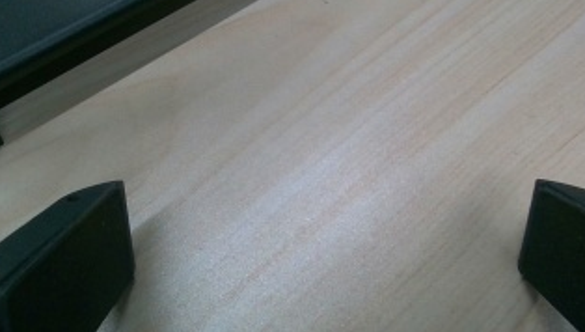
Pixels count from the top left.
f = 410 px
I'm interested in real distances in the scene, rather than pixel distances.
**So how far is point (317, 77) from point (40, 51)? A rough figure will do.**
8cm

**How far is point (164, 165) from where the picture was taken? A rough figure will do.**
11cm

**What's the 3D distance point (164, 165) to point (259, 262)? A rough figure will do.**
4cm

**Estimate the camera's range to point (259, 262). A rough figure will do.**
11cm

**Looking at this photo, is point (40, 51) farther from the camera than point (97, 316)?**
yes

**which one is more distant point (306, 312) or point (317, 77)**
point (317, 77)

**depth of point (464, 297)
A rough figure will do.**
11cm

